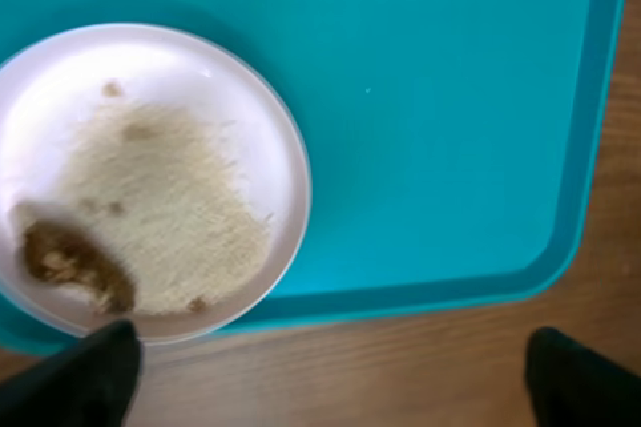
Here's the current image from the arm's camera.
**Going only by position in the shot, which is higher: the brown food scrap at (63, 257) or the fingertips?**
the brown food scrap at (63, 257)

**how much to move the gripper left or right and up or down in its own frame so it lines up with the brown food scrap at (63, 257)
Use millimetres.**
left 149mm, down 64mm

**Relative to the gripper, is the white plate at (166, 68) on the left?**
yep

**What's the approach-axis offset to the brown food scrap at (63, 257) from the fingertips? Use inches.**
5in

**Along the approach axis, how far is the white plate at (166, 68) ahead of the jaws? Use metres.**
0.17m

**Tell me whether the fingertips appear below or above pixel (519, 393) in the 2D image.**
above

